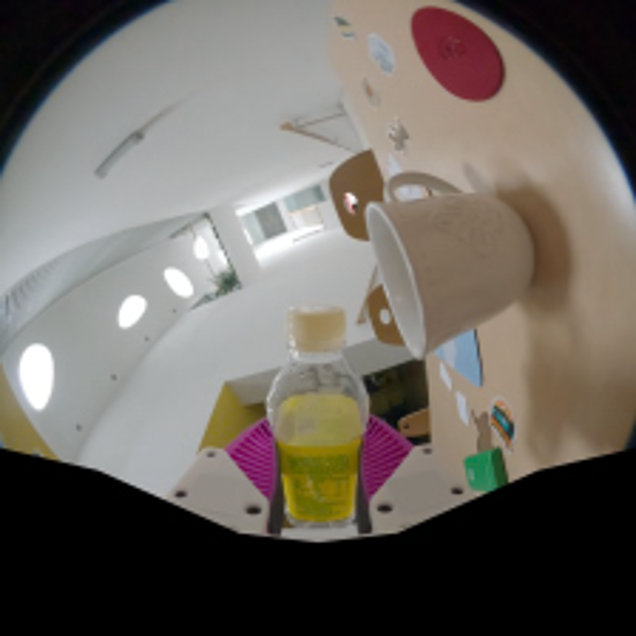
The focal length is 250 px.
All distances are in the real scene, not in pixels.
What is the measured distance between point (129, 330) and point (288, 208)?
6.440 meters

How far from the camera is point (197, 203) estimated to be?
486.4 cm

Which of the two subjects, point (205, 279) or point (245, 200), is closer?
point (245, 200)

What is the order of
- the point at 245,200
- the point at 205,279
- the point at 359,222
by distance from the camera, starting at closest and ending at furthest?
the point at 359,222 → the point at 245,200 → the point at 205,279

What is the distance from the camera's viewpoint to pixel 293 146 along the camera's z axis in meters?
3.688

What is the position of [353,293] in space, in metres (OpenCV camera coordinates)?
(0.655, -0.435, 4.607)

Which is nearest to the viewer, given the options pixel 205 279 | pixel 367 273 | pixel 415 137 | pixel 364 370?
pixel 415 137

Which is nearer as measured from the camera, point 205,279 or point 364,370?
point 364,370

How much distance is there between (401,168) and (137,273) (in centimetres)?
820.9

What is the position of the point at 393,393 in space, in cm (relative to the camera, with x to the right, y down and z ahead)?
(272.6, 277.1, 849.2)

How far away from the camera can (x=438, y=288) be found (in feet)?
0.328

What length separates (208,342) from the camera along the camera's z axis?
5.315m

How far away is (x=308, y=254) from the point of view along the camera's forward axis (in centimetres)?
761.0

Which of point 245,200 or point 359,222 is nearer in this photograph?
point 359,222

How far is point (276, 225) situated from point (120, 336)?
621.6 cm

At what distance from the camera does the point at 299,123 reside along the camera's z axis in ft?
8.982

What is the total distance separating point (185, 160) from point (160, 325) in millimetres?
6197

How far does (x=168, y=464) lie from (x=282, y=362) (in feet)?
7.950

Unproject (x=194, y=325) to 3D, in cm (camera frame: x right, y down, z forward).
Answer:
(-362.8, 23.3, 665.4)

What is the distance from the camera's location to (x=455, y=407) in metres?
0.375

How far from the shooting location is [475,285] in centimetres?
10.2

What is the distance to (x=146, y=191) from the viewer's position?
8.341ft

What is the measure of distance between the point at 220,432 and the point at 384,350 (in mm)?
2767
